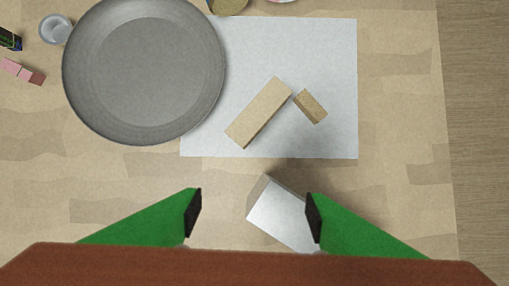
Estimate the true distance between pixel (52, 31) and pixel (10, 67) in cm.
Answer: 8.2
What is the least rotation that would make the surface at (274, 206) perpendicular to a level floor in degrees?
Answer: 90
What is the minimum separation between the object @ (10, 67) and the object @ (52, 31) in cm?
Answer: 4.7
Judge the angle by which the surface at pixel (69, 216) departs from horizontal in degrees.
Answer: 0
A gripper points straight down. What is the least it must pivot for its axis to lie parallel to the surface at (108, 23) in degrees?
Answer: 68
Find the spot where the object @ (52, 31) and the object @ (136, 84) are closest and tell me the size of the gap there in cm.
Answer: 0.8
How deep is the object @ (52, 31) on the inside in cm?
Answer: 1.3
